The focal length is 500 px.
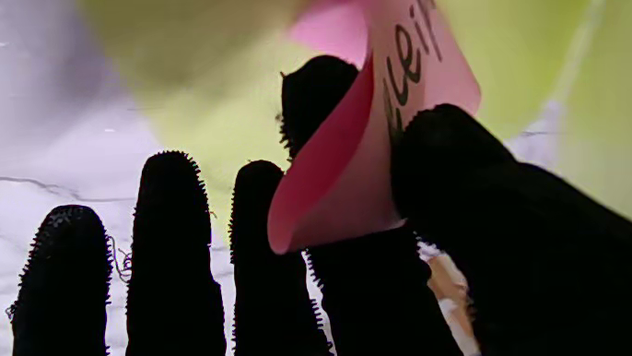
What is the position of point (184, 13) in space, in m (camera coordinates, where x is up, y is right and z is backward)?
(0.051, -0.041, -0.150)

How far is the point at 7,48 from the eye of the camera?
133 mm

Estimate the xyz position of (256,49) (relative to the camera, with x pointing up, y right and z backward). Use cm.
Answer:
(4.6, -2.1, -17.6)

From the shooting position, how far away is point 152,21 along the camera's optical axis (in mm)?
147

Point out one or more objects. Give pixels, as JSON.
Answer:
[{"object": "pink receipt", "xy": [380, 96]}]

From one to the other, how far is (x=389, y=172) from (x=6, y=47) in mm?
111

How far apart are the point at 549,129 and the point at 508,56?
11.7 centimetres

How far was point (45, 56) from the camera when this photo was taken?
0.140 meters

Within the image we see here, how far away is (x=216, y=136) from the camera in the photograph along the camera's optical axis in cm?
20.3

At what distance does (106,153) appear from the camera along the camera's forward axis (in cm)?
18.2

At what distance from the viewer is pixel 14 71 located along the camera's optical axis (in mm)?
139

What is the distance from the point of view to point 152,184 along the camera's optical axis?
0.389 feet

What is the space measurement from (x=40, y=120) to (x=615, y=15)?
0.281m

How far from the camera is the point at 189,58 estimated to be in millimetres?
165

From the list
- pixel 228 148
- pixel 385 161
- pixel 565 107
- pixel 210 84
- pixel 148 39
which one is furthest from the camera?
pixel 565 107

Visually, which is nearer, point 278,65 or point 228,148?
point 278,65

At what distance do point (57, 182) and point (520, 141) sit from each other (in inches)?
11.52
